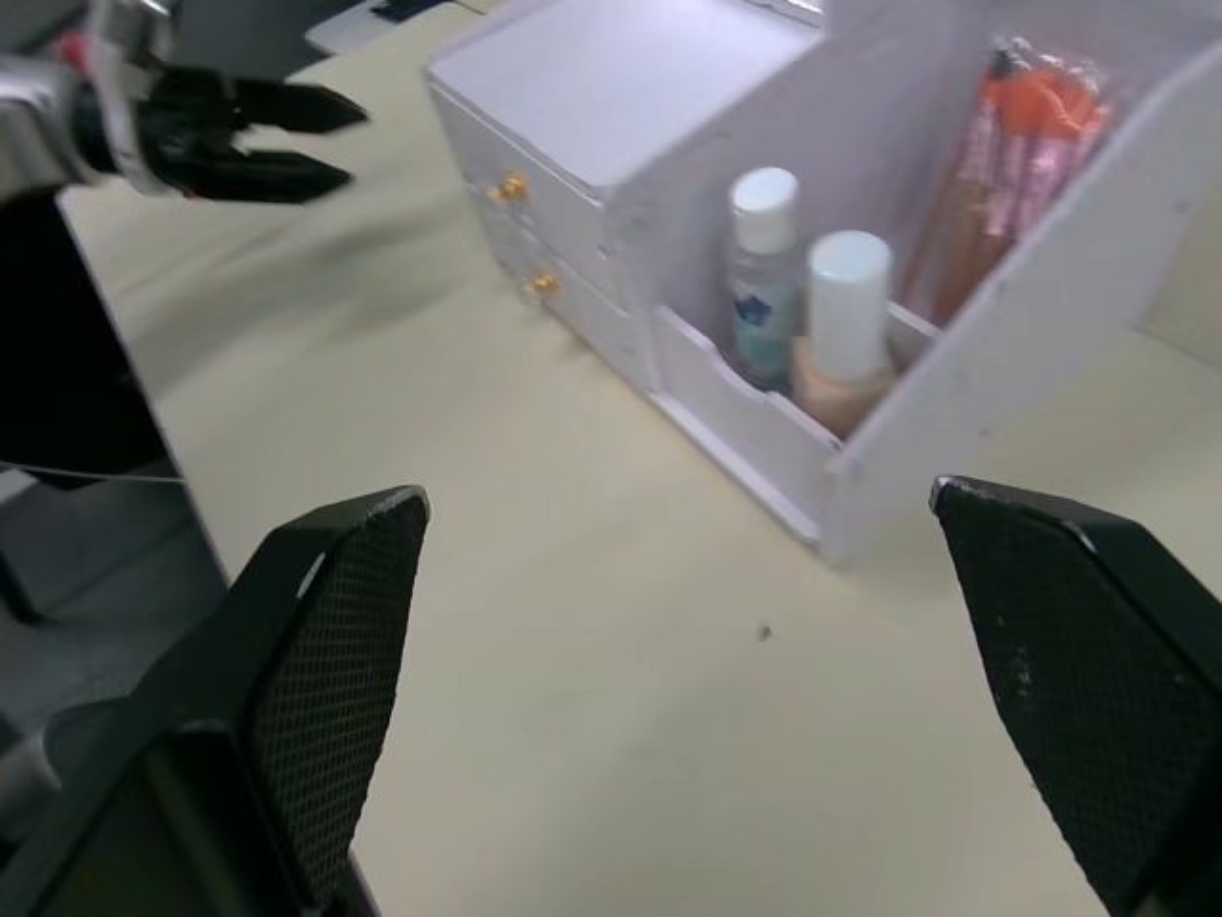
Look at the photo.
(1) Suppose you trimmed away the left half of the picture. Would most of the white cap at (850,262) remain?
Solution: yes
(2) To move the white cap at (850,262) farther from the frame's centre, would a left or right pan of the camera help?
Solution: left
